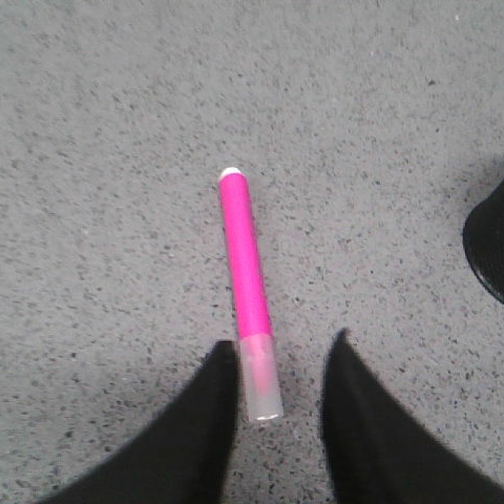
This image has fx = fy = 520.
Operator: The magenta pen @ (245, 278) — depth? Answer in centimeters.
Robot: Around 25.1 cm.
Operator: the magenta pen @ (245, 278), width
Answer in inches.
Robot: Around 0.6 in.
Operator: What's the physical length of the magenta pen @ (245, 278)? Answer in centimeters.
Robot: Around 13.2 cm.
